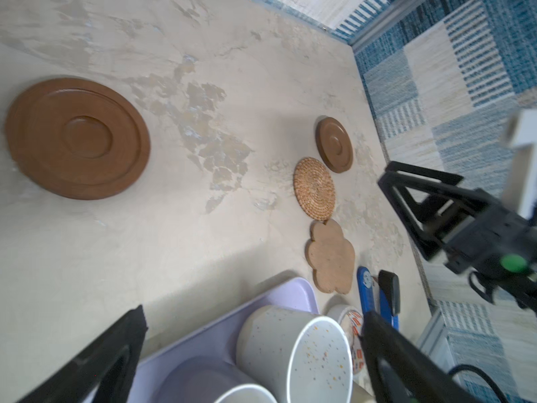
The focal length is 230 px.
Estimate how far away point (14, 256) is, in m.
0.175
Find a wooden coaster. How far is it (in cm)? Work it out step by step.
Position in the image: (76, 130)
Edge pixels: (56, 193), (98, 83)
Apparent size = √((98 − 56)² + (193 − 83)²) = 118 px
Actual size ≈ 10.9 cm
Distance from the camera = focal length × actual size ÷ apparent size = 230 × 10.9 ÷ 118 = 21.2 cm
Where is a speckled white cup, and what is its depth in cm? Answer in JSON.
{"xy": [293, 349], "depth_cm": 18.9}
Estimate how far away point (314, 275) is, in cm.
35.7
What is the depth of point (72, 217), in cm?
20.1
